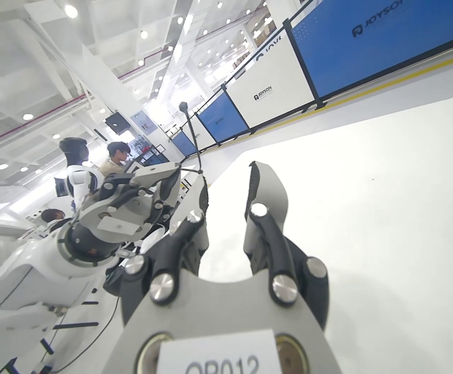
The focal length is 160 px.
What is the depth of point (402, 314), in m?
0.151
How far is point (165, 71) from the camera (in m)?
4.998
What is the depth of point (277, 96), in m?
2.360
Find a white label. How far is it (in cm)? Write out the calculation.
Position in the image: (250, 352)
Opposite edges: (159, 351), (276, 351)
Size in the image = 276 - 159 = 117 px
True size ≈ 3.3 cm
Depth = focal length × true size / size in the image = 160 × 3.3 / 117 = 4.5 cm
